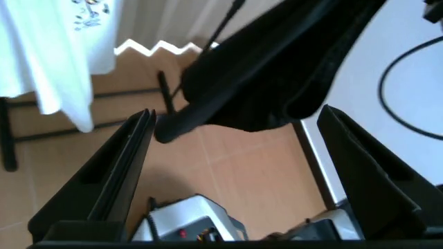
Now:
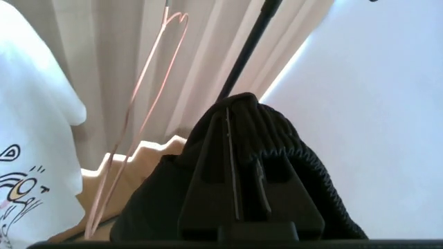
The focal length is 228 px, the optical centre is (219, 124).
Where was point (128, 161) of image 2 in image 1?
[146, 55]
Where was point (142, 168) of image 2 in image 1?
[158, 64]
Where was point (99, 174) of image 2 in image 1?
[118, 54]
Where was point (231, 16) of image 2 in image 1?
out of view
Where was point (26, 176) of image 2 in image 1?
out of view
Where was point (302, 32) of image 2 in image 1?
out of view
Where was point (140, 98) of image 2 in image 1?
out of view
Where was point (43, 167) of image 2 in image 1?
out of view
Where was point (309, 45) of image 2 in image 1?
out of view
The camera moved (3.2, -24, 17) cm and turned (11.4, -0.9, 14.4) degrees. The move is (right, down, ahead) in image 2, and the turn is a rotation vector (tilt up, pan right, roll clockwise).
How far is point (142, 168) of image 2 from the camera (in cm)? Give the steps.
In image 1: (158, 64)
Lens distortion: small
With the camera's turn undone = (158, 64) rotated by (-11.4, 0.9, -14.4) degrees = (156, 126)
Disparity in y = 126 − 168 = -42 px
Pixels from centre = 126 − 124 = 2 px
Depth = (focal length × move down − pixels from centre × move ahead) ÷ disparity = (228 × (-24) − 2 × 17) ÷ (-42) = (-5472 − 34) ÷ (-42) = -5506 ÷ (-42) = 131.1 cm
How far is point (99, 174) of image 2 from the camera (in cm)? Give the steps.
In image 1: (118, 54)
Lens distortion: small
With the camera's turn undone = (118, 54) rotated by (-11.4, 0.9, -14.4) degrees = (117, 127)
Disparity in y = 127 − 174 = -47 px
Pixels from centre = 127 − 124 = 3 px
Depth = (focal length × move down − pixels from centre × move ahead) ÷ disparity = (228 × (-24) − 3 × 17) ÷ (-47) = (-5472 − 51) ÷ (-47) = -5523 ÷ (-47) = 117.5 cm
